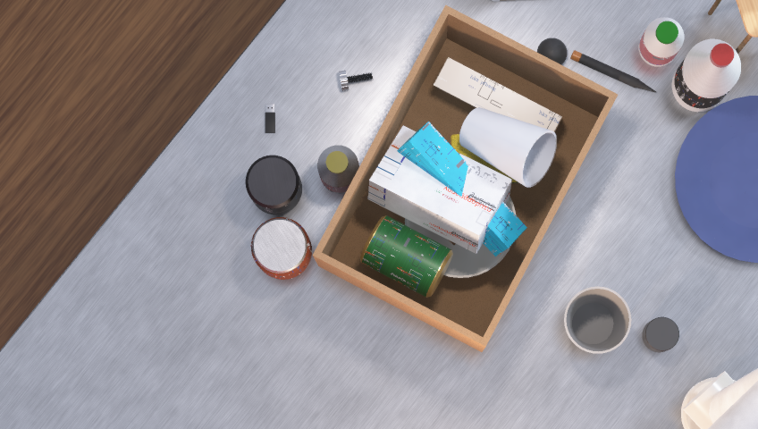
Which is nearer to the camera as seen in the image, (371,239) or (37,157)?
(371,239)

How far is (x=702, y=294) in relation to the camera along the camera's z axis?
379.3cm

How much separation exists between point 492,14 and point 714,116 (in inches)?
13.58

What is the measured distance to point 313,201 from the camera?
12.506 feet

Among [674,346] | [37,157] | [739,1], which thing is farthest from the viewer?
[37,157]

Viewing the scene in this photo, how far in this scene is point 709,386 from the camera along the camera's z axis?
366.4 centimetres

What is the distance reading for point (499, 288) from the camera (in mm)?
3795

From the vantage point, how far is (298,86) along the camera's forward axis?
12.554ft

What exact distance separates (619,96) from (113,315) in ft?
2.551

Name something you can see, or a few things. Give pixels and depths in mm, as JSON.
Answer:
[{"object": "bottle", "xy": [706, 75], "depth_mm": 3593}, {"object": "cup", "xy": [597, 320], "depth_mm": 3788}]

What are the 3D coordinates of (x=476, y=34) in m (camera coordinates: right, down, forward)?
(0.133, -0.244, 3.654)

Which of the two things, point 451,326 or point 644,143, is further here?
point 644,143

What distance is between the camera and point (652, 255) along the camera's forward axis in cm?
379.9

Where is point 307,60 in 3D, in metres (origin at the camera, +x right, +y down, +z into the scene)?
(-0.101, -0.219, 3.829)

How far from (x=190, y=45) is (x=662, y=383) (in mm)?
1122

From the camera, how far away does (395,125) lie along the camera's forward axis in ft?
12.201

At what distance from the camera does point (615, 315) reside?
376.7cm

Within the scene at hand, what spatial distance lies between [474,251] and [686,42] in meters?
0.457
